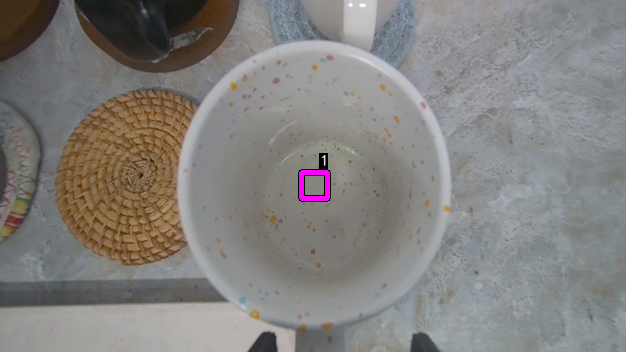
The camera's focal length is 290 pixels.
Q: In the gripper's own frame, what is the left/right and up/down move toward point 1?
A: left: 0.6 inches, then up: 0.1 inches
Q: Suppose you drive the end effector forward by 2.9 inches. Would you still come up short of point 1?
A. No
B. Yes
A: B
